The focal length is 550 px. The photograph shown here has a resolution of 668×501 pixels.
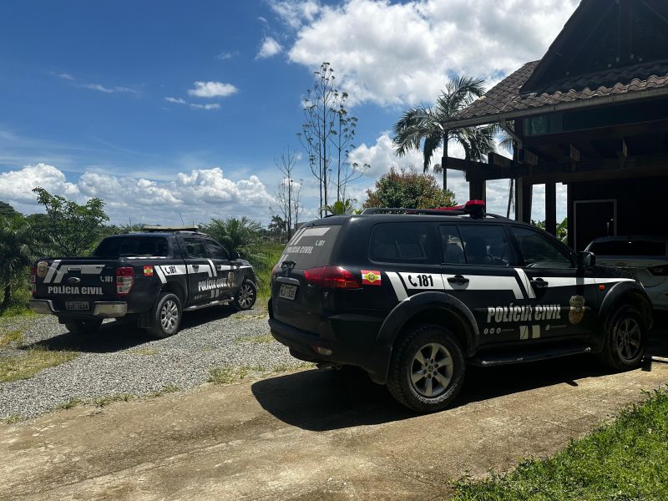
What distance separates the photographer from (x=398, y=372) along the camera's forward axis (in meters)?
4.64

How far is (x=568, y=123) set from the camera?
1137cm

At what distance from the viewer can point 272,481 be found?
3498mm

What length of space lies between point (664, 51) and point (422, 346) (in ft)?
27.9

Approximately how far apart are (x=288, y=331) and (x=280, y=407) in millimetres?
752

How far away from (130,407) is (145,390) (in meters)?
0.55

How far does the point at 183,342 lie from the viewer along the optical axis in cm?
853

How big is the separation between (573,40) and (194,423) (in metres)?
10.5

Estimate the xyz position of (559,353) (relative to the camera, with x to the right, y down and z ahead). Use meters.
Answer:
(2.28, 1.04, 5.56)

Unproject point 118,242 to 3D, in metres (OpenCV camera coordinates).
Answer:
(-3.78, -0.14, 9.64)

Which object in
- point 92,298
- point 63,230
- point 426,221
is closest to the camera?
point 426,221

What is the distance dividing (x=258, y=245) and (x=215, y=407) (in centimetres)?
1212

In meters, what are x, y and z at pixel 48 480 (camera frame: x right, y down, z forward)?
(-1.92, 1.55, 3.70)

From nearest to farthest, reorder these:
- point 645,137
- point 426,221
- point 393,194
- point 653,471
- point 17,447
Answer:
point 653,471 → point 17,447 → point 426,221 → point 645,137 → point 393,194

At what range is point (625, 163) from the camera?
8.29m

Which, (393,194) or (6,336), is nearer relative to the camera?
(6,336)

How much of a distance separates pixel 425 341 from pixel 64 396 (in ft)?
12.4

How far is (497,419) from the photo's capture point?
4605 mm

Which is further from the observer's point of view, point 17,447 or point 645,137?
point 645,137

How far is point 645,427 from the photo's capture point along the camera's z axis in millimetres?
4043

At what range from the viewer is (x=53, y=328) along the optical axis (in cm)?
1015

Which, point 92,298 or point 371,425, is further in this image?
point 92,298

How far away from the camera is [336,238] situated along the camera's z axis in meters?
4.82
